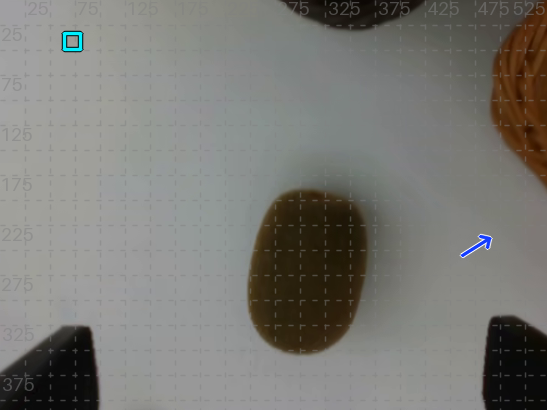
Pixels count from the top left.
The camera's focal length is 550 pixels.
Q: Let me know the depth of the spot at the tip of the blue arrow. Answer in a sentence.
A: The spot at the tip of the blue arrow has a depth from the camera of 10.9 inches.
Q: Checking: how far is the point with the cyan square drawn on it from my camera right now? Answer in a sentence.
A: Measured from the camera, the point with the cyan square drawn on it is 11.0 inches away.
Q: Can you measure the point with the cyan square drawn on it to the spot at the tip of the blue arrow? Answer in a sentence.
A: The estimated distance from the spot at the tip of the blue arrow to the point with the cyan square drawn on it is 9.1 inches.
